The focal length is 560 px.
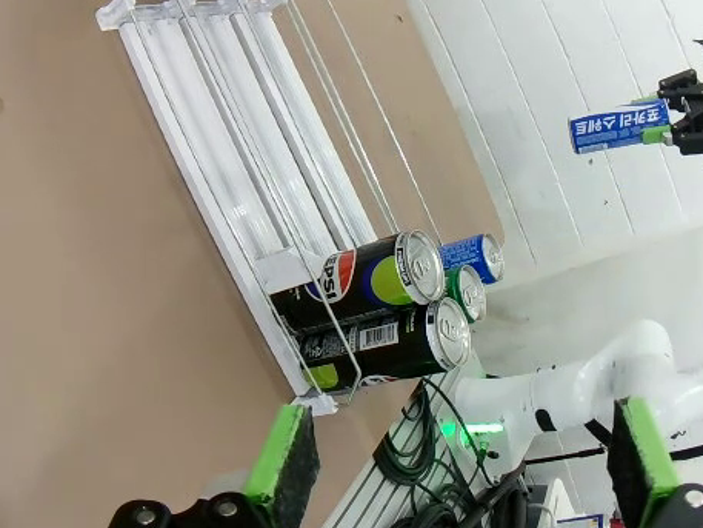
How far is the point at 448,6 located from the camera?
6.017ft

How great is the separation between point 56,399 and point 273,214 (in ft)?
0.84

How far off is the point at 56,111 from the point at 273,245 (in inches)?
8.55

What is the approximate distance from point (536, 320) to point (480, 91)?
0.88 metres

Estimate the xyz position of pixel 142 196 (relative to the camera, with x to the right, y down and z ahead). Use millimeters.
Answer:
(-155, -49, 391)

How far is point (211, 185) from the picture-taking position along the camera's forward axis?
44.0cm

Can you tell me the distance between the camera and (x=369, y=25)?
0.78m

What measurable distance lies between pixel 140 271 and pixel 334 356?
16.5cm

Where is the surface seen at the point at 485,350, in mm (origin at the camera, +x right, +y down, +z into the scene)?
(534, 349, 2179)

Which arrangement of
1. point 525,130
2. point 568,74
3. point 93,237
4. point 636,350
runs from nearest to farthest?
1. point 93,237
2. point 636,350
3. point 568,74
4. point 525,130

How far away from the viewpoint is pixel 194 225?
0.43 metres

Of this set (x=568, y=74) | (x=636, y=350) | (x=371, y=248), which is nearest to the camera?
(x=371, y=248)

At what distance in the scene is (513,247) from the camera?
206.2 centimetres

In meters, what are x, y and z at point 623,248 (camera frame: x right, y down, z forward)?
(0.944, -0.048, 1.780)

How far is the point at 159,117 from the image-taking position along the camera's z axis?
41.4 centimetres

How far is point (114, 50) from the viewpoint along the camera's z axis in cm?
39.4

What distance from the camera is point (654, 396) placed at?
2.377 ft

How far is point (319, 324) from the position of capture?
43.8 centimetres

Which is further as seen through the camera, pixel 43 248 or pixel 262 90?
pixel 262 90

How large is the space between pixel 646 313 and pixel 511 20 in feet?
3.75

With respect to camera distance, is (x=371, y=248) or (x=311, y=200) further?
(x=311, y=200)

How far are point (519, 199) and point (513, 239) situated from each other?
0.16 m

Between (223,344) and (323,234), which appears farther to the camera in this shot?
(323,234)
